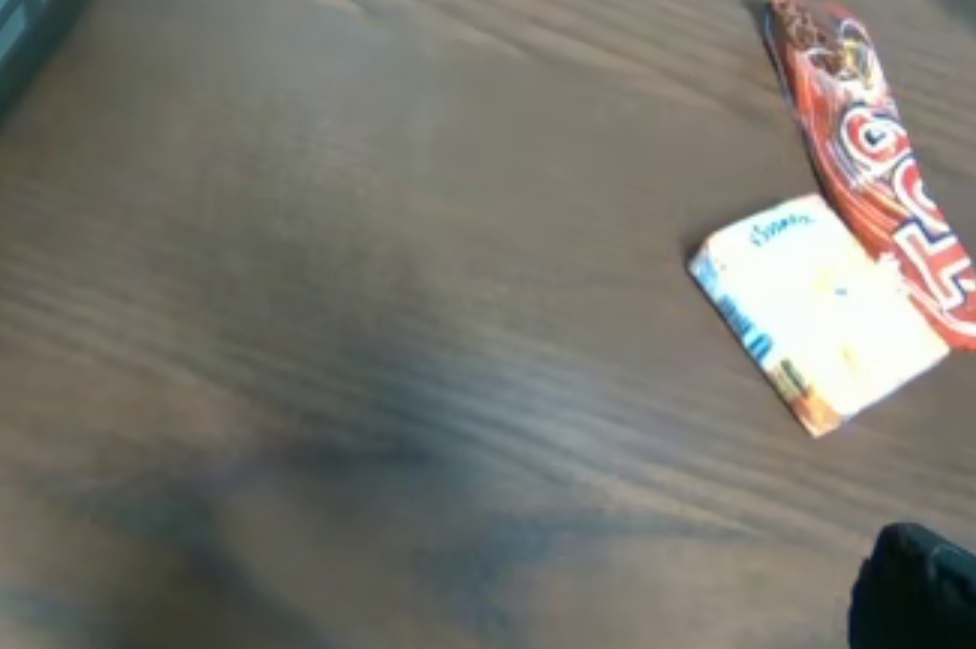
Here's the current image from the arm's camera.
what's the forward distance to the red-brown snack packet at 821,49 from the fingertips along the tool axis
Around 333 millimetres forward.

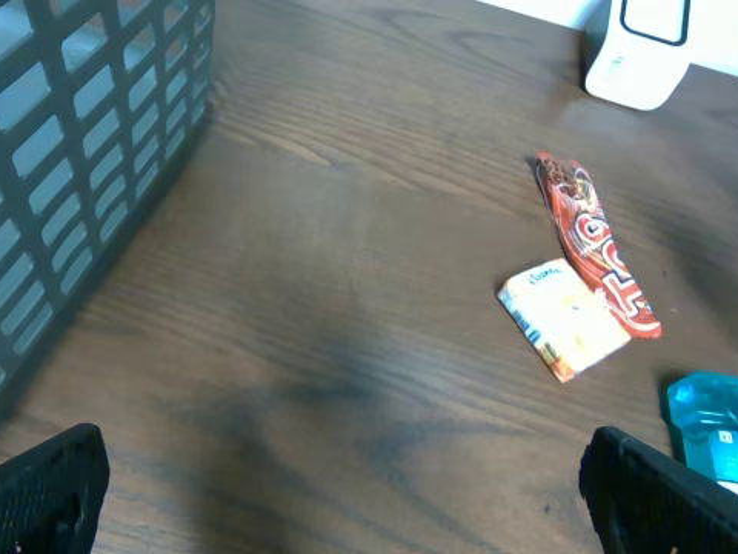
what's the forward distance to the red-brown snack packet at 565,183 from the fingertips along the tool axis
Around 333 millimetres forward.

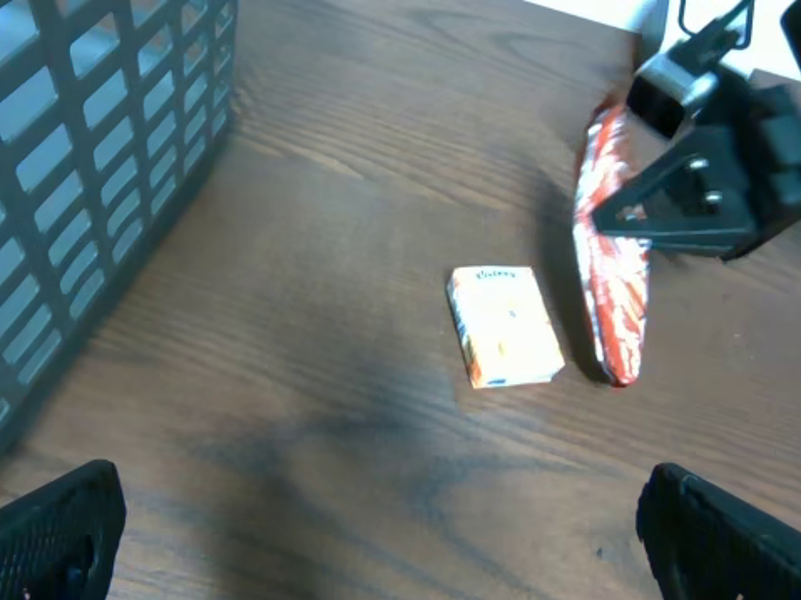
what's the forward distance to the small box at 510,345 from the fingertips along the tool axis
Around 205 millimetres forward.

